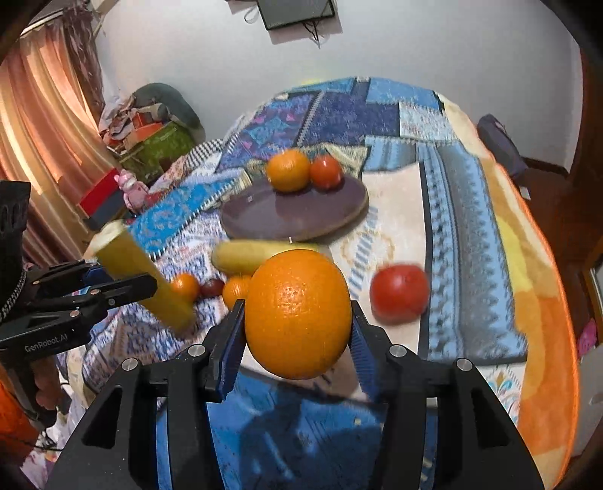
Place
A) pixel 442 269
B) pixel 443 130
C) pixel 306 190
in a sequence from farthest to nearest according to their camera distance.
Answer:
pixel 443 130, pixel 306 190, pixel 442 269

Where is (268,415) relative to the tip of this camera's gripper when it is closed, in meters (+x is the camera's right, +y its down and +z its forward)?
(-0.019, 0.078, 0.003)

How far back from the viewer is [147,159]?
1256mm

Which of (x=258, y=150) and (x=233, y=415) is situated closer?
(x=233, y=415)

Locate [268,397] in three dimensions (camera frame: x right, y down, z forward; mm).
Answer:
(-18, 106, 143)

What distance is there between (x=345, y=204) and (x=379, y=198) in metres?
0.043

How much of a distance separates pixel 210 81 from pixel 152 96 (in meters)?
0.442

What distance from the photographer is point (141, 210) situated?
0.906m

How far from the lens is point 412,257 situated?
0.655 ft

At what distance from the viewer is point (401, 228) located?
227 mm

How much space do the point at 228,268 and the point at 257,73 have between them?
57.38 inches

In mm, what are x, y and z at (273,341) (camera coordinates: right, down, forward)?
(-8, 35, 85)

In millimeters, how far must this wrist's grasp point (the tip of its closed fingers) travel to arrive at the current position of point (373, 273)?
104

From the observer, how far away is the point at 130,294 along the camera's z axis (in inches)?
5.01

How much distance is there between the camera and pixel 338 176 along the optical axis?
0.311 m

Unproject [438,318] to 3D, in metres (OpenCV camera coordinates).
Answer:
(0.115, 0.054, 0.154)

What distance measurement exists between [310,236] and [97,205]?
1.098 meters

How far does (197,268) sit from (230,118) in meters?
1.533

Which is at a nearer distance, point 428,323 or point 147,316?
point 428,323

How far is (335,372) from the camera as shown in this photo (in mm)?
146

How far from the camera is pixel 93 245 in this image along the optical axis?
12.0cm

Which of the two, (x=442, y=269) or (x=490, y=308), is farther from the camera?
(x=442, y=269)

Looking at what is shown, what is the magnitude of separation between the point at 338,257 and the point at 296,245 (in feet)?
0.157

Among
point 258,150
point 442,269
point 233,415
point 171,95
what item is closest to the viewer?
point 233,415

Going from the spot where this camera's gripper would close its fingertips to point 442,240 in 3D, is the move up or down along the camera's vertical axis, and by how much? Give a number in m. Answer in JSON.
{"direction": "up", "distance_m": 0.045}

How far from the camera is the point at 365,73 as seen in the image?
101.4cm

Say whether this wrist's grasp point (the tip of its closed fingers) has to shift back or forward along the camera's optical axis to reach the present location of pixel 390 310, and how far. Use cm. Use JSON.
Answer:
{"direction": "forward", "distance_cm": 2.3}
